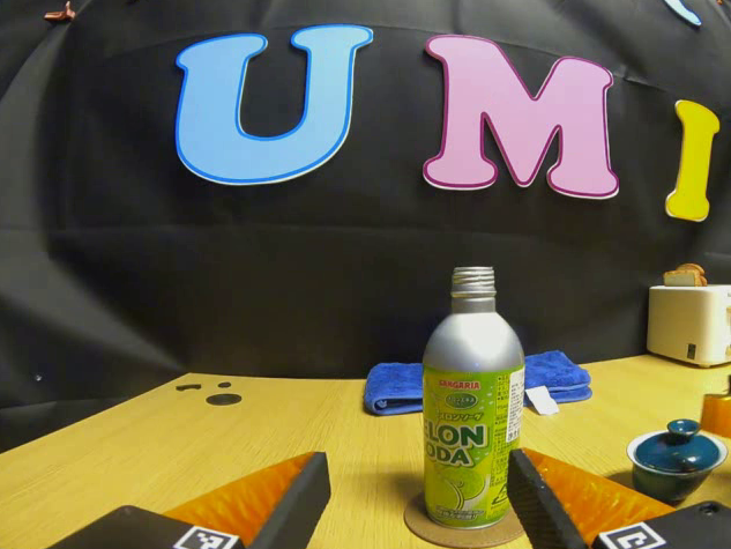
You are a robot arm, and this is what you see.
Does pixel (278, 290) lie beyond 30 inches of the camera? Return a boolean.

False

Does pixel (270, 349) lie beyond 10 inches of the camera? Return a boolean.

True

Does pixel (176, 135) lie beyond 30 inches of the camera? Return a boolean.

False

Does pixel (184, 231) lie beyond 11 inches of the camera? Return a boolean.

True

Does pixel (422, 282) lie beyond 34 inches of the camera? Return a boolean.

False

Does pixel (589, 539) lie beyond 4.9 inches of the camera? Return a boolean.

False

